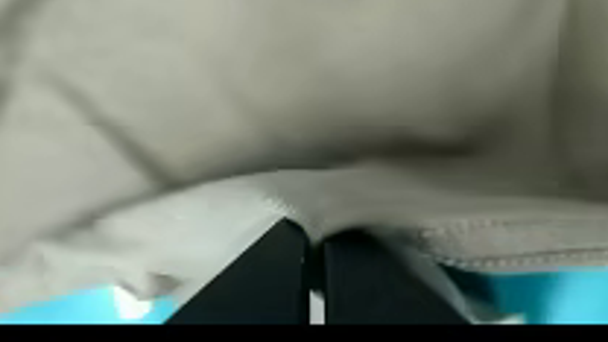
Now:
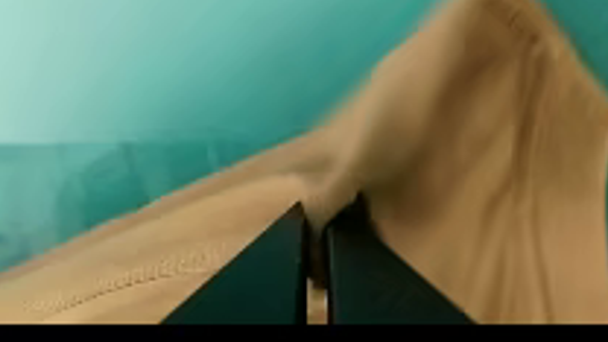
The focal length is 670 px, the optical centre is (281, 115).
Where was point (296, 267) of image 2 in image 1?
on the gripper
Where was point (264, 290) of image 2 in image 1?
on the gripper
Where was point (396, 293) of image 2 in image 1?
on the gripper
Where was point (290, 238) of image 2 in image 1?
on the gripper
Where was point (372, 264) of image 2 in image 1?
on the gripper
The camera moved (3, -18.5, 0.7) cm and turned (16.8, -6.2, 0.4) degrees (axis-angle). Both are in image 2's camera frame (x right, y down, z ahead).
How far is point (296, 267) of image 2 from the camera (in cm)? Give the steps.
Same point in image 1: it moves with the camera, so can't triangulate
Depth: about 12.8 cm
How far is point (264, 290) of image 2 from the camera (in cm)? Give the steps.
Same point in image 1: it moves with the camera, so can't triangulate
Depth: about 11.7 cm
